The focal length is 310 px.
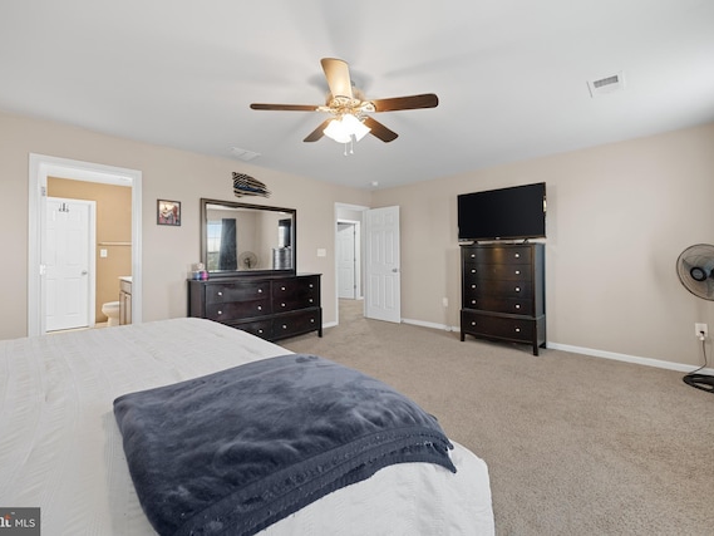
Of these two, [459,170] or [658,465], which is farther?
[459,170]

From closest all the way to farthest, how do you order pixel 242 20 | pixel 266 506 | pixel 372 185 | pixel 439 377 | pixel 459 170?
pixel 266 506 < pixel 242 20 < pixel 439 377 < pixel 459 170 < pixel 372 185

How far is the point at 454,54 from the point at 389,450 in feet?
7.23

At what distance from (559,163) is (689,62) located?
178 cm

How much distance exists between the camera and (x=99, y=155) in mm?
3074

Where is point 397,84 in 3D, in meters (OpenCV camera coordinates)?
(0.29, -1.33, 2.24)

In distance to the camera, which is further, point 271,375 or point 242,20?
point 242,20

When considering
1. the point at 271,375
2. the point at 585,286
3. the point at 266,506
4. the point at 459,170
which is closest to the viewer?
the point at 266,506

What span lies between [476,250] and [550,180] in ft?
3.98

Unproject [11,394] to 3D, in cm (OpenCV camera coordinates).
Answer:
(-115, 42, 102)

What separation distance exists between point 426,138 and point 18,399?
343 centimetres

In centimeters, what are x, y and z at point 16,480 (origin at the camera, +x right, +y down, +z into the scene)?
(-67, 42, 61)

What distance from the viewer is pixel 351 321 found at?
18.1 ft

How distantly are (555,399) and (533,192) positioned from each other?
2460 mm

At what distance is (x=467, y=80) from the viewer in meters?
2.22

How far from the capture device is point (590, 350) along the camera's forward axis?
3.62 m

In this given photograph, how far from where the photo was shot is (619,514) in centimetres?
139

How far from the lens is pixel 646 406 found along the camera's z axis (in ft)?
7.80

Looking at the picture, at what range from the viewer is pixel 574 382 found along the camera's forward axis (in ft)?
9.30

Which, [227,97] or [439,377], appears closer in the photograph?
[227,97]

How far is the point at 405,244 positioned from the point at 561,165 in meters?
2.46

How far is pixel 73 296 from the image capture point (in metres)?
4.74

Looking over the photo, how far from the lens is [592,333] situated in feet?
11.8
